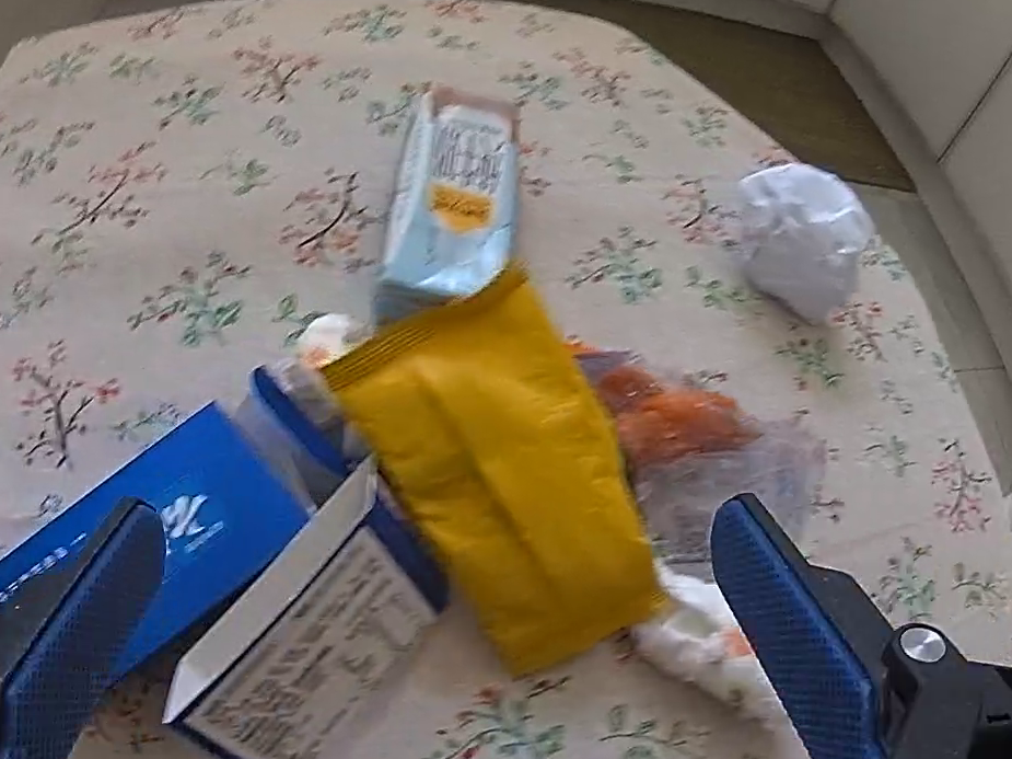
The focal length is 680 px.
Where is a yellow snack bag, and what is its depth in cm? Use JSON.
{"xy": [487, 430], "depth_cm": 20.8}
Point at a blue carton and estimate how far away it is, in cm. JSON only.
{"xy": [225, 509], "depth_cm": 19.5}
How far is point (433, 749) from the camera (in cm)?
19.5
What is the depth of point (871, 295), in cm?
34.1
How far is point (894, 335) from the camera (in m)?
0.325
